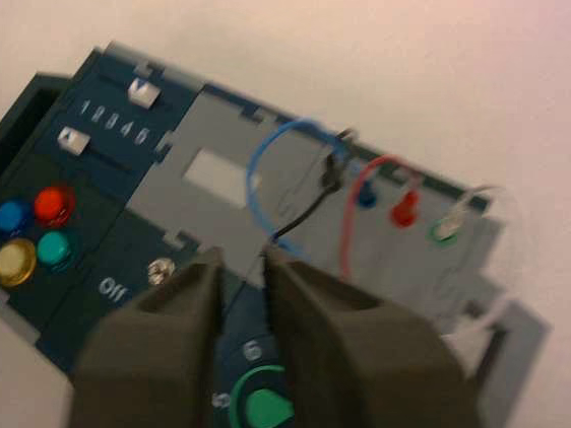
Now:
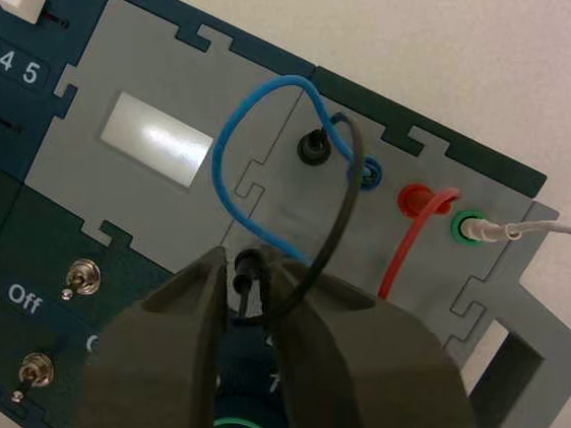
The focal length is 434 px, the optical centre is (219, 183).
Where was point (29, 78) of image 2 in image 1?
[140, 139]
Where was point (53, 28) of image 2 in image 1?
[160, 110]
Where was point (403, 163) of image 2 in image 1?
[394, 190]
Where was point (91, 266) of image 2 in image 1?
[168, 263]
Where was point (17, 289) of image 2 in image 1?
[109, 281]
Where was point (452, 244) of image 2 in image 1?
[431, 245]
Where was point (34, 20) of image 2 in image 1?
[148, 106]
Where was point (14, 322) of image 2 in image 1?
[101, 307]
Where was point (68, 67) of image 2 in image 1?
[168, 132]
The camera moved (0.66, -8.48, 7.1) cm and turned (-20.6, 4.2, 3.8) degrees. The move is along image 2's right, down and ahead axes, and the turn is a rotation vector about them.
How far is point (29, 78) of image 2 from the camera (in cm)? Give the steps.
Match in image 1: (140, 139)
Lens distortion: small
Corrected for the turn = (140, 139) rotated by (20.6, -4.2, -3.8) degrees = (87, -27)
Disparity in y = -27 − 78 = -105 px
Pixels from centre = -27 − 183 = -210 px
Depth = (focal length × move down − pixels from centre × move ahead) ÷ disparity = (434 × (-8.48) − (-210) × 7.1) ÷ (-105) = (-3680.32 − (-1491)) ÷ (-105) = -2189.32 ÷ (-105) = 20.9 cm
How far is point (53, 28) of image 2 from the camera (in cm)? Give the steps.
Match in image 1: (160, 110)
Lens distortion: small
Corrected for the turn = (160, 110) rotated by (20.6, -4.2, -3.8) degrees = (105, -65)
Disparity in y = -65 − 28 = -93 px
Pixels from centre = -65 − 183 = -248 px
Depth = (focal length × move down − pixels from centre × move ahead) ÷ disparity = (434 × (-8.48) − (-248) × 7.1) ÷ (-93) = (-3680.32 − (-1760.8)) ÷ (-93) = -1919.52 ÷ (-93) = 20.6 cm
